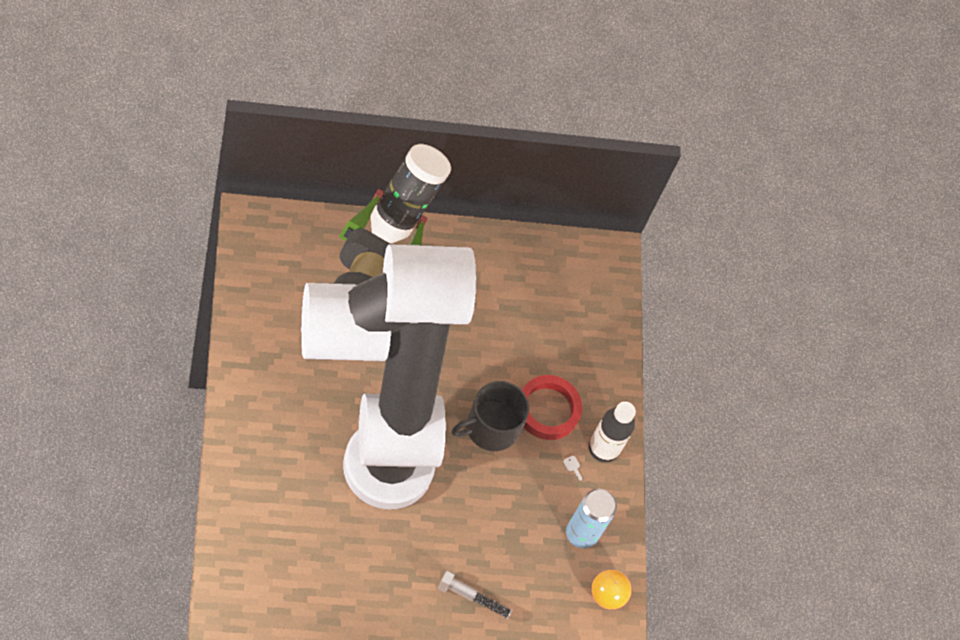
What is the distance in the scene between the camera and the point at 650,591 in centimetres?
445.8

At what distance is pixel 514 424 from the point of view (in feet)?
11.828

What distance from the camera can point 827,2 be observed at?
514.2cm

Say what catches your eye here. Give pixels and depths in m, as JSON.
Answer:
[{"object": "bottle", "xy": [409, 193], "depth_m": 3.439}, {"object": "can", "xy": [591, 518], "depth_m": 3.422}]

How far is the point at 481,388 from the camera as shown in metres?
3.537

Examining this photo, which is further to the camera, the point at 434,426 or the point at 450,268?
the point at 434,426

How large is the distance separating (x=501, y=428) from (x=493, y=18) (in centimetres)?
160.6

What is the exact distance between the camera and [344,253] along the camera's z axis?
3355mm

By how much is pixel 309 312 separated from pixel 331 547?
1.514ft

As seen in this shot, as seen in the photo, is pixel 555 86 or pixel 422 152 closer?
pixel 422 152

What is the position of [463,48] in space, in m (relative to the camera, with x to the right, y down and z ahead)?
(-0.036, -0.593, 4.922)

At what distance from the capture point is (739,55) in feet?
16.530

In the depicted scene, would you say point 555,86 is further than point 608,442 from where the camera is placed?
Yes

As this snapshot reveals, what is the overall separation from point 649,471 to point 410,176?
4.384 feet

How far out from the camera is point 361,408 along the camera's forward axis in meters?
3.422

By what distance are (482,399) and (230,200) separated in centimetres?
53.4

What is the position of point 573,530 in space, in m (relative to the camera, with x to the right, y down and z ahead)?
(0.145, 0.327, 3.501)

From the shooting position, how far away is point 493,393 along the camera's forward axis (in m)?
3.585
